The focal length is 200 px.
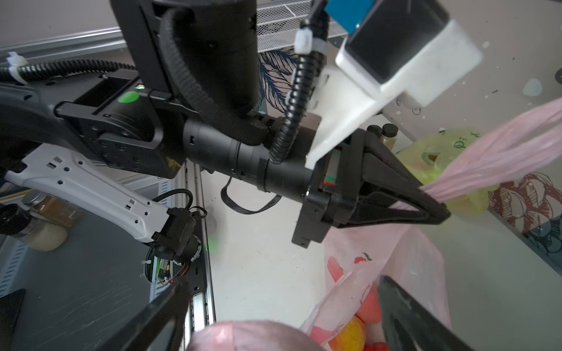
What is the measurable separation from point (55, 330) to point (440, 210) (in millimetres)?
709

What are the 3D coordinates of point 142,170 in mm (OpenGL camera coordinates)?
(-119, 3, -169)

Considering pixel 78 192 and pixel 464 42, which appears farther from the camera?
pixel 78 192

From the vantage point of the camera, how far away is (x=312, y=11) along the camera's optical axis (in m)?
0.088

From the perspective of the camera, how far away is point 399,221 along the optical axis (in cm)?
15.6

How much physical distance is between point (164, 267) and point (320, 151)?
0.513 meters

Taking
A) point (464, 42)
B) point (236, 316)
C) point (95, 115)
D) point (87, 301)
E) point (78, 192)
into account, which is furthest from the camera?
point (87, 301)

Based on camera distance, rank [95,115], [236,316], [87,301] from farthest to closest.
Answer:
1. [87,301]
2. [236,316]
3. [95,115]

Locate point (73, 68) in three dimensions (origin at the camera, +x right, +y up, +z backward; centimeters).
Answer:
(-18.0, 8.5, -17.0)

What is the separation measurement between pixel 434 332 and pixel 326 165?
8.4 cm

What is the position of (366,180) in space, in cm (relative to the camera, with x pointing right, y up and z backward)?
(5.3, -0.4, -12.4)

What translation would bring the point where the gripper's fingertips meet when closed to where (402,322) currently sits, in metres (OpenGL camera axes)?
(0.044, -0.002, 0.021)

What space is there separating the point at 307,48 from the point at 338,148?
6.7cm

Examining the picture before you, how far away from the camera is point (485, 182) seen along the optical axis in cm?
11.8

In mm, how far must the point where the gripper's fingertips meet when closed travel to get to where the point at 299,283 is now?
388

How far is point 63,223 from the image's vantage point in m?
0.539

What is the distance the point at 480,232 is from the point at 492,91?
0.324 metres

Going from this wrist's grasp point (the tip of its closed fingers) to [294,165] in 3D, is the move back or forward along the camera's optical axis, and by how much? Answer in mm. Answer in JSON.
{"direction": "forward", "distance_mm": 42}

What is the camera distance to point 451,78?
0.081 metres

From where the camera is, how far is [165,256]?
383 millimetres

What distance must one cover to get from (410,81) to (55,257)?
0.804 metres

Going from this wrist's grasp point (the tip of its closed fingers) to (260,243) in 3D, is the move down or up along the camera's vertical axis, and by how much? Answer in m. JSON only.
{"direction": "down", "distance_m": 0.115}

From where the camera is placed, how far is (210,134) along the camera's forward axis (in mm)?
148

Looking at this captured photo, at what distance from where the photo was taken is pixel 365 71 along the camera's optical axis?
0.293ft

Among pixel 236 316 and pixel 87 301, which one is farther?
pixel 87 301

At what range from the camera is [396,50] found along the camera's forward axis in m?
0.081

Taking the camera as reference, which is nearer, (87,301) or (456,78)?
(456,78)
